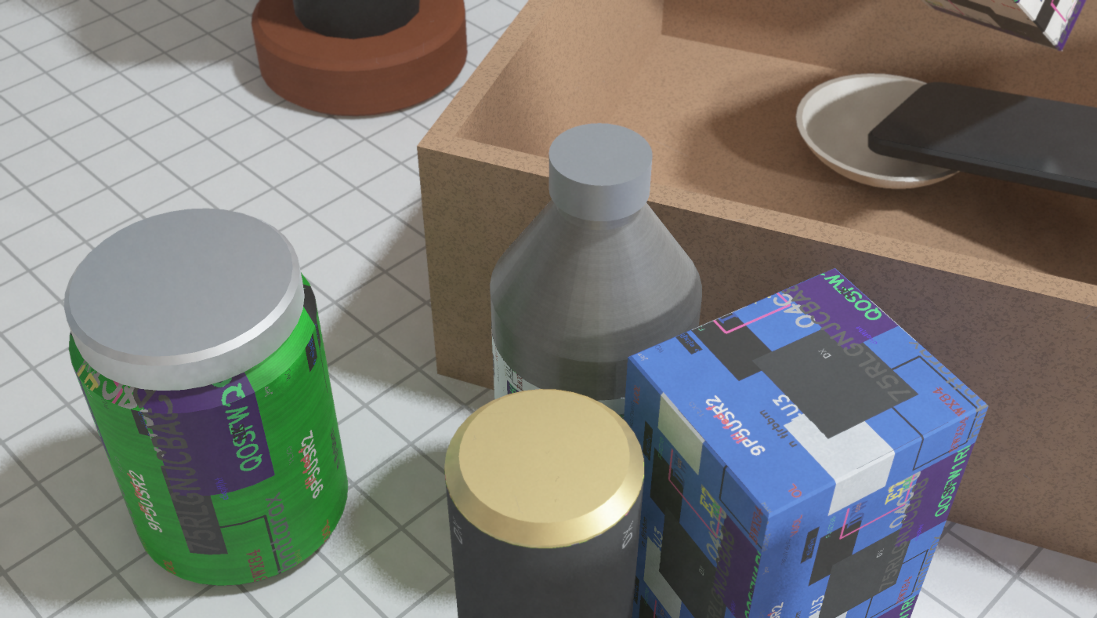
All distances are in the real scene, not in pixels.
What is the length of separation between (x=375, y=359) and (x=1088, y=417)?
11.16 inches

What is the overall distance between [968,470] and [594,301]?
17.6 centimetres

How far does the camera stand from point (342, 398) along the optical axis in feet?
1.708

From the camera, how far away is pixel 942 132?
591mm

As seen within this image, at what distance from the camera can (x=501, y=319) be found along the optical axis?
384 mm

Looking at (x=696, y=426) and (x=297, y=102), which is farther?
(x=297, y=102)

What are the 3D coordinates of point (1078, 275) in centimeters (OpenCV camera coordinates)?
(24.4, -1.5, 57.1)

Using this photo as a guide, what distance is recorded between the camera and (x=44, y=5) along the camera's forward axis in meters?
0.751

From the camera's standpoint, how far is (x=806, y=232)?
0.413 m

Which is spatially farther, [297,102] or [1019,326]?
[297,102]

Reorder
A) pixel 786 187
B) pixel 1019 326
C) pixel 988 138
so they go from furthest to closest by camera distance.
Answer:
pixel 786 187 > pixel 988 138 > pixel 1019 326

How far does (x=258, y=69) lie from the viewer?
0.700 meters

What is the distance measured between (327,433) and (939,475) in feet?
0.681

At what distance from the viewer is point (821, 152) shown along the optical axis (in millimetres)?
605

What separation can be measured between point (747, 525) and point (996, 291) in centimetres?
13.1

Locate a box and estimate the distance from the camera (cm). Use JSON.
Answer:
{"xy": [794, 460], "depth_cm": 32.7}

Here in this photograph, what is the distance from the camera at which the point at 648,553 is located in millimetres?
395

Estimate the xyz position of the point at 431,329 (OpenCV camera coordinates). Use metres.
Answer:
(-0.052, 0.009, 0.550)
